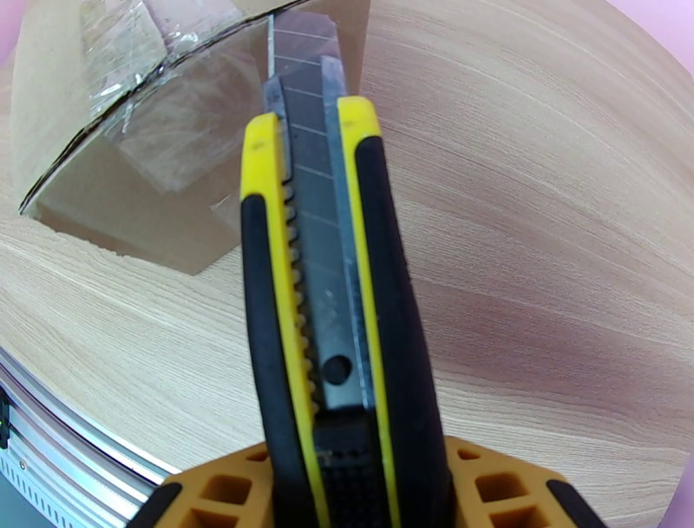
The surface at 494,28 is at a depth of 27.9 cm.
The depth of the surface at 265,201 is 6.5 cm.
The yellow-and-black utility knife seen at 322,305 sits 6.5 cm from the camera.
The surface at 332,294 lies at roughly 6.5 cm from the camera.
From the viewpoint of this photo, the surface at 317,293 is 6.5 cm away.
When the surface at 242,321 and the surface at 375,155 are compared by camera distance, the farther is the surface at 242,321.
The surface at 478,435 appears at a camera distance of 22.9 cm.
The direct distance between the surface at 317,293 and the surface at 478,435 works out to 21.9 cm.
